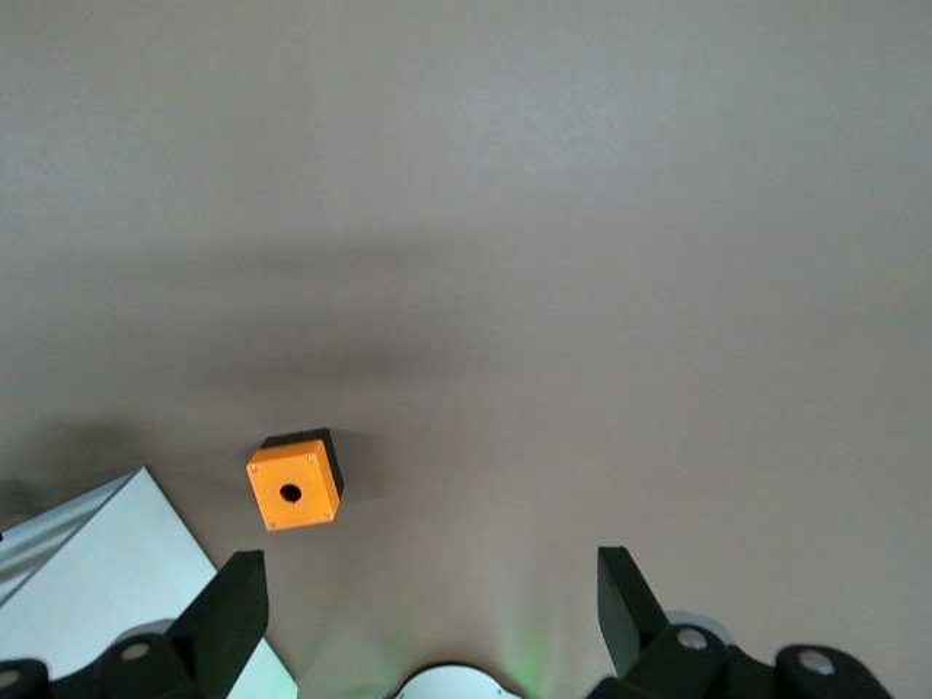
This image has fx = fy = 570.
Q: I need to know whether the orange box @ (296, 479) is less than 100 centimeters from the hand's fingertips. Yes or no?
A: Yes
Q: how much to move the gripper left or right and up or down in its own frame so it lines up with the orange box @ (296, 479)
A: Left by 15.9 centimeters and down by 11.4 centimeters
